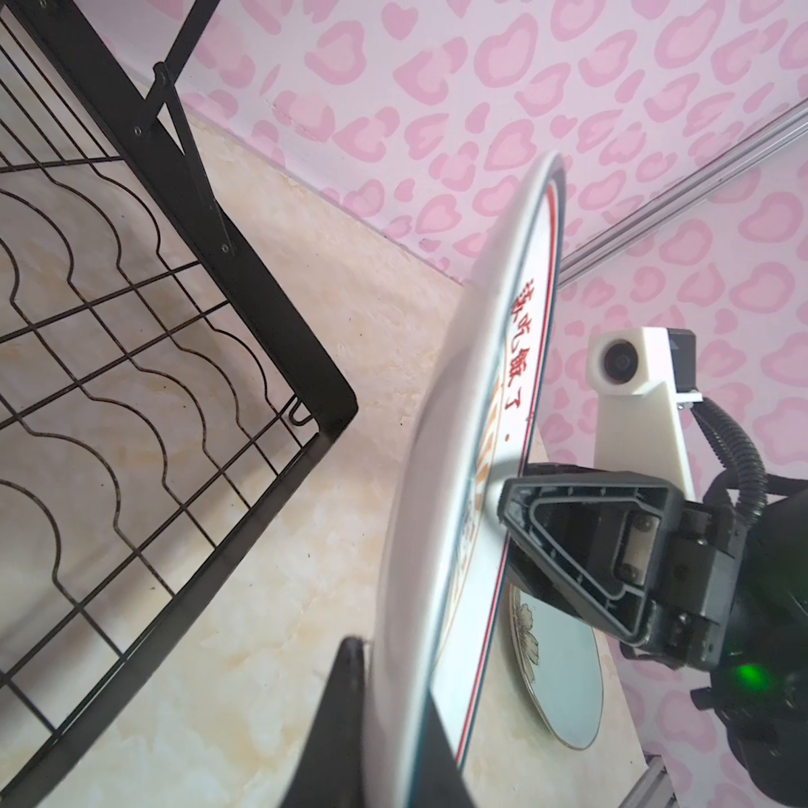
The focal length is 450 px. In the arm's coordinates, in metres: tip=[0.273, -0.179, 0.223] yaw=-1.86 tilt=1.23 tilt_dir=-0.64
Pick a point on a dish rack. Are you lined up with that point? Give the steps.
Dish rack: pixel (45, 392)
Where the gripper would land if lowered straight down: (59, 717)
Error right in the picture ≈ -0.063 m
Error up in the picture ≈ 0.137 m
Picture right, in the arm's axes = (cos(yaw), sin(yaw)) = (cos(-1.86), sin(-1.86)) = (-0.285, -0.958)
Picture up, in the arm's axes = (-sin(yaw), cos(yaw)) = (0.958, -0.285)
Move = error right × picture right + error up × picture up = -0.063 × (-0.285, -0.958) + 0.137 × (0.958, -0.285) = (0.149, 0.021) m
Goal = tip + move = (0.273, -0.179) + (0.149, 0.021) = (0.422, -0.158) m
Length of the move = √(0.149² + 0.021²) = 0.150 m
Lined up (within 0.02 m)? 0.150 ≥ 0.02, so no
